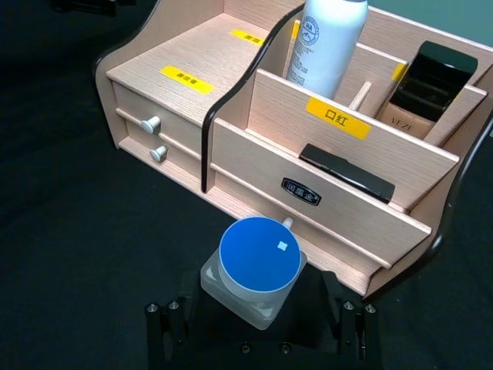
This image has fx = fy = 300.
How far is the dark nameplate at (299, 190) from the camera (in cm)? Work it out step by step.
Actual size ≈ 3.0 cm
Edges: (282, 181), (319, 202)
Apparent size = √((319 − 282)² + (202 − 181)²) = 43 px
Distance from the camera = focal length × actual size / apparent size = 300 × 3.0 / 43 = 20.9 cm
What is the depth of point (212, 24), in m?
0.33
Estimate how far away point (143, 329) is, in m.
0.21
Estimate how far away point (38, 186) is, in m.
0.27
